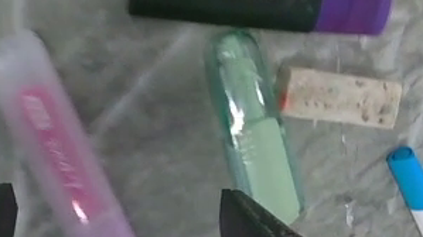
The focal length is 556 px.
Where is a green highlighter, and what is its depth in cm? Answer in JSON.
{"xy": [257, 130], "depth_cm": 22.3}
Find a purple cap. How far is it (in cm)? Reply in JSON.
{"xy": [355, 0], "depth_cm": 21.5}
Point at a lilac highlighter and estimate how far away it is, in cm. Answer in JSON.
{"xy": [34, 109], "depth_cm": 19.5}
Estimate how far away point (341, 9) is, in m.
0.21
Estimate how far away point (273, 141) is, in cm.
22.5
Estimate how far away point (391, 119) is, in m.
0.24
